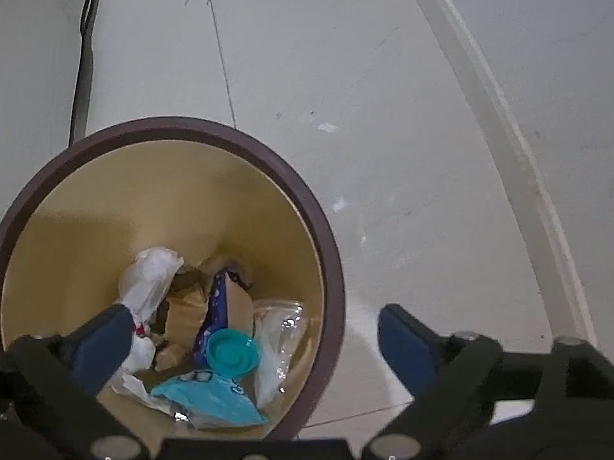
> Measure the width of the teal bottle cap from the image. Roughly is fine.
53 mm
